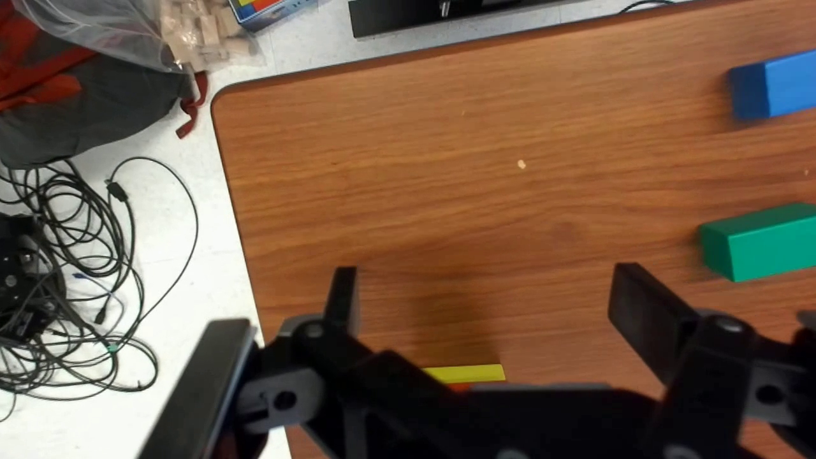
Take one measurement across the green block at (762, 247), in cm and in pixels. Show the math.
True span ≈ 4.0 cm
Edges: (755, 212), (769, 276)
Span in the image = √((769 - 755)² + (276 - 212)²) = 66 px
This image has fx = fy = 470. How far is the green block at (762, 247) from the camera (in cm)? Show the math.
Depth = focal length × true span / span in the image = 470 × 4.0 / 66 = 28.5 cm
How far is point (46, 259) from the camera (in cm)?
115.3
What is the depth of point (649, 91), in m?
0.28
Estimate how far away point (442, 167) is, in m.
0.30
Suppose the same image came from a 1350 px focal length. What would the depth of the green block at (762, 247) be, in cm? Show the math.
Depth = focal length × true span / span in the image = 1350 × 4.0 / 66 = 81.8 cm
